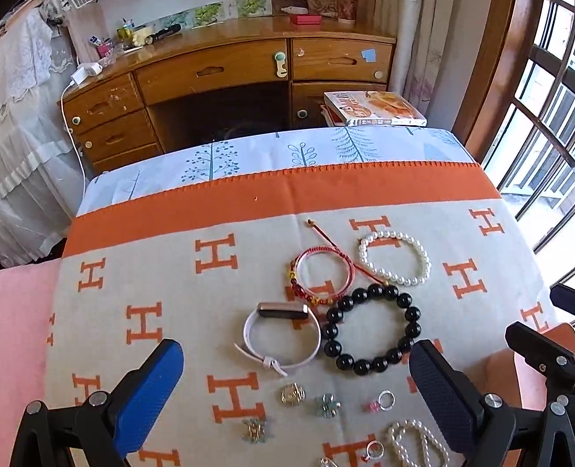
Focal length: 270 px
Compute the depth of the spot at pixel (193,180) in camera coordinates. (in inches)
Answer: Looks like 13.7 inches.
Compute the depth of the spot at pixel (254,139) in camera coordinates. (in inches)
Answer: Looks like 15.6 inches.
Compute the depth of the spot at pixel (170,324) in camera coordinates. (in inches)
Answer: Looks like 9.2 inches.
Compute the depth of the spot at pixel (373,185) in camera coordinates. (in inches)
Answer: Looks like 12.8 inches.
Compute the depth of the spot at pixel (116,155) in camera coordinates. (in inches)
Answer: Looks like 34.5 inches.
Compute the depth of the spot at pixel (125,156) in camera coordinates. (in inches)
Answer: Looks like 35.1 inches.
